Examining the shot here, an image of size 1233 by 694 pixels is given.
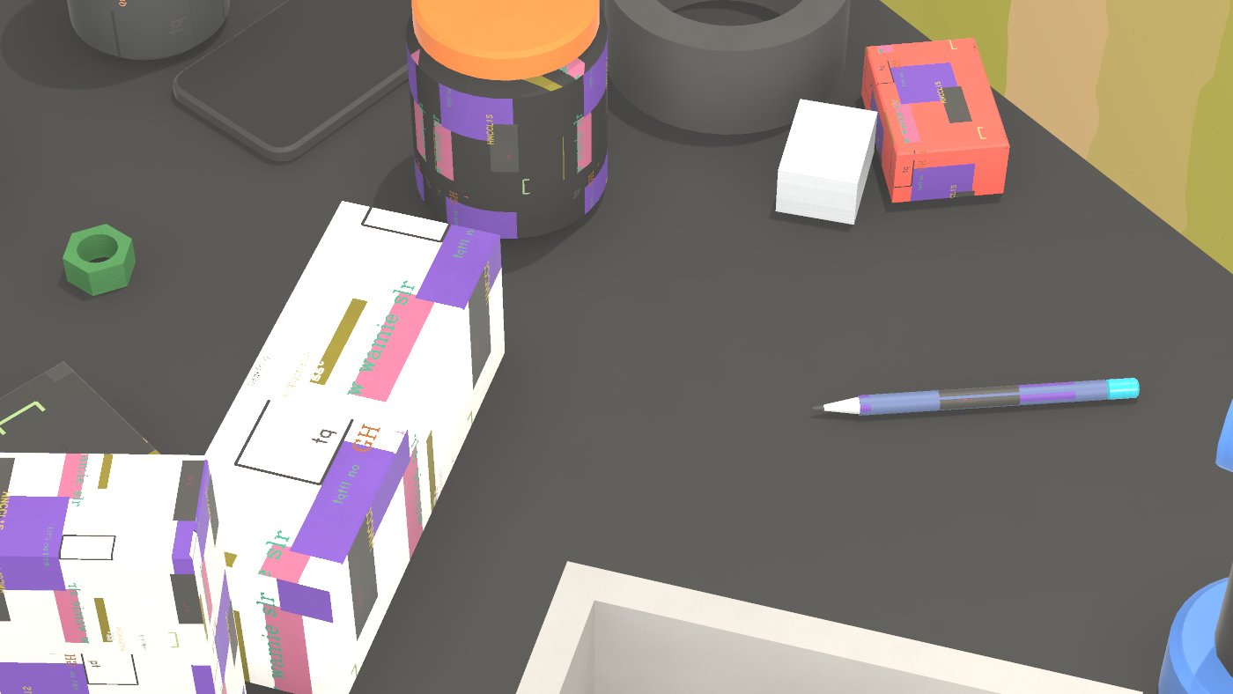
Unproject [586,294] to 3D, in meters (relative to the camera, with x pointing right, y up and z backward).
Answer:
(-0.012, 0.022, -1.161)

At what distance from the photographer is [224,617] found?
875mm

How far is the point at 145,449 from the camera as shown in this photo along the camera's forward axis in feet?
3.499

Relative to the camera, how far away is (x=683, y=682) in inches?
38.33

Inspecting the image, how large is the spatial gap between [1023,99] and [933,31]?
0.250 feet

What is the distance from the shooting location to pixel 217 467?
100.5 centimetres

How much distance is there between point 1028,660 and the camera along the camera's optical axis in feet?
3.382

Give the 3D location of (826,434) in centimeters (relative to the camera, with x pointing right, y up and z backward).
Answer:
(8.3, -3.5, -110.7)

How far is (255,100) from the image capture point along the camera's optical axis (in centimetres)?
123.2

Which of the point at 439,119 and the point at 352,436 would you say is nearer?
the point at 352,436

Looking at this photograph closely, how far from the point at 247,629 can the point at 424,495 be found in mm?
97

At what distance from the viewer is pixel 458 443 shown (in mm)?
1095

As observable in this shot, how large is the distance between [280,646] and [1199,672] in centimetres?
32.6

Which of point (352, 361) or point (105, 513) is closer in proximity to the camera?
point (105, 513)

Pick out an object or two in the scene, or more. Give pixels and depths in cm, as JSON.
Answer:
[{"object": "pen", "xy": [986, 397], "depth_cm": 111.2}, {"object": "block", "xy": [826, 161], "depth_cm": 118.2}]

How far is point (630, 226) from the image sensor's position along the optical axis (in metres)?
1.189

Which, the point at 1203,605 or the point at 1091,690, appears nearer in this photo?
the point at 1091,690

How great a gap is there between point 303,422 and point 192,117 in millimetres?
262
